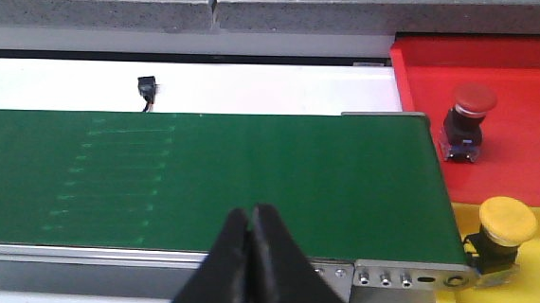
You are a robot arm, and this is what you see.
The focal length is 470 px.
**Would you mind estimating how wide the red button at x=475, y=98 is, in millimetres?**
35 mm.

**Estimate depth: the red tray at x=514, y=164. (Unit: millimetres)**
464 mm.

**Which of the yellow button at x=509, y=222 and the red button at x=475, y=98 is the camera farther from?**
The red button.

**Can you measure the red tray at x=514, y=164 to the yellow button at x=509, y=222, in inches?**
6.2 in.

